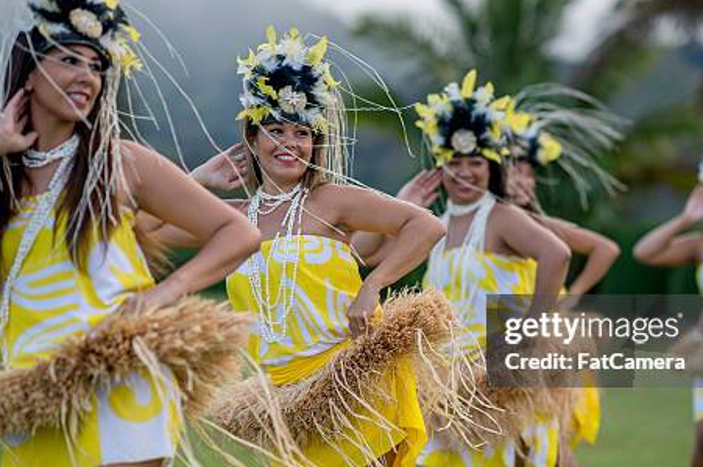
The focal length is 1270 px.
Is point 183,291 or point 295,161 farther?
point 295,161

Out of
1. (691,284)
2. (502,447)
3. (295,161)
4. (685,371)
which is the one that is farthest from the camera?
(691,284)

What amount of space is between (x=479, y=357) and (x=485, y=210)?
724mm

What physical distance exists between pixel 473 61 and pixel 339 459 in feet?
57.6

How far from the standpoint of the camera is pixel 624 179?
21278 millimetres

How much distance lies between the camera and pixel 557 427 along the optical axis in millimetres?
5158

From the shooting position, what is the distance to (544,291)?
504 centimetres

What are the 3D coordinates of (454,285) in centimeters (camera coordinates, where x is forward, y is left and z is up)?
(510, -41, -21)

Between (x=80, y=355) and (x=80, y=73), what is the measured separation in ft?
2.11

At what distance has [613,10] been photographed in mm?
18218

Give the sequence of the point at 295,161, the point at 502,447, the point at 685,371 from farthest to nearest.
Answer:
the point at 685,371 > the point at 502,447 > the point at 295,161

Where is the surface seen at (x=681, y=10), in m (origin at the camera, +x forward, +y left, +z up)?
(17.55, -4.59, 3.11)

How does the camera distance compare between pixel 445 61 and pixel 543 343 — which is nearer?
pixel 543 343

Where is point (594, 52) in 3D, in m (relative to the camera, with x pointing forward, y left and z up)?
(19.24, -3.69, 2.76)

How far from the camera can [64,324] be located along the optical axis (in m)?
2.85

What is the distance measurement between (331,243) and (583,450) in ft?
19.4

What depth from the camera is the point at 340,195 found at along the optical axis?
12.5 ft

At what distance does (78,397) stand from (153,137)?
51.6 meters

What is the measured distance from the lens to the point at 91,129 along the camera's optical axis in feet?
9.68

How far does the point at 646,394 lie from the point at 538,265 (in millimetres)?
8928

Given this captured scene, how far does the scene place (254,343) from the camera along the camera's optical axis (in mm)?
3869

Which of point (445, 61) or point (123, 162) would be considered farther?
point (445, 61)

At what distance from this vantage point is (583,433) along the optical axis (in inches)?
221
